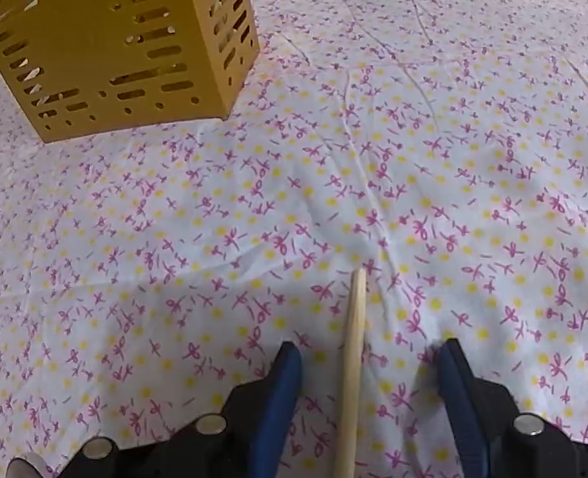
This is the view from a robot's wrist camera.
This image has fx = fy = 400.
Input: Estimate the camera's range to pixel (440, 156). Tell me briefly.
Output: Looking through the camera, pixel (440, 156) is about 15.9 centimetres away.
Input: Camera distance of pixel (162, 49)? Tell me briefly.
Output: Measured from the camera, pixel (162, 49) is 17.3 centimetres away.
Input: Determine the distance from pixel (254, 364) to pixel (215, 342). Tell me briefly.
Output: Measured in 3D, the distance from pixel (254, 364) to pixel (215, 342) is 1.7 centimetres.
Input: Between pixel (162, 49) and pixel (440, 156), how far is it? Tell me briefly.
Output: The estimated distance from pixel (162, 49) to pixel (440, 156) is 14.2 centimetres.
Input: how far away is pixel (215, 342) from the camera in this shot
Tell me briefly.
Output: In this image, the depth of pixel (215, 342) is roughly 13.5 centimetres.
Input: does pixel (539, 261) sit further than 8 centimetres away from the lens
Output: Yes
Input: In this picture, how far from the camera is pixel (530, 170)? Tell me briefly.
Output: From the viewpoint of this photo, pixel (530, 170) is 14.6 centimetres away.
